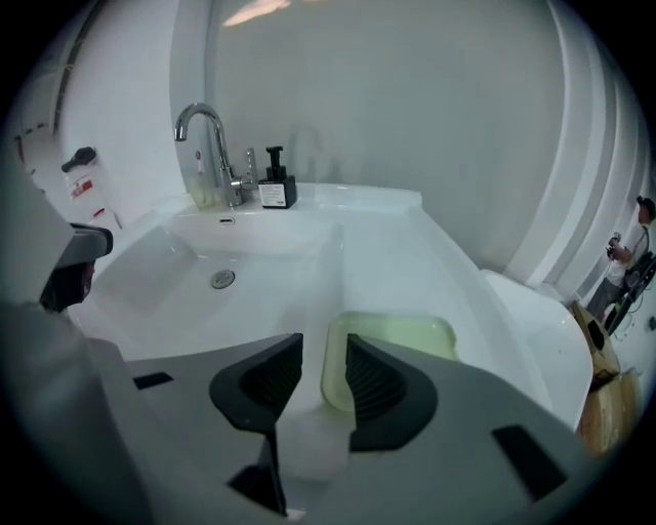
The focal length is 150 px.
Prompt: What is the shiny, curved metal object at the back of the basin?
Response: A faucet.

Prompt: Am I right that the pale green soap dish at (405, 336) is closer to the camera than the surface at (222, 252), or not? Return a boolean.
Response: true

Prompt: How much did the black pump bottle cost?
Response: The photo can't show its price.

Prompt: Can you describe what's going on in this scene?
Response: A gripper with two black, ridged fingers is held over a white sink with a metal faucet. A black pump bottle stands beside the faucet, and a pale green tray sits on the right side of the sink. At the far right, a person and some cardboard boxes can be seen in the background.

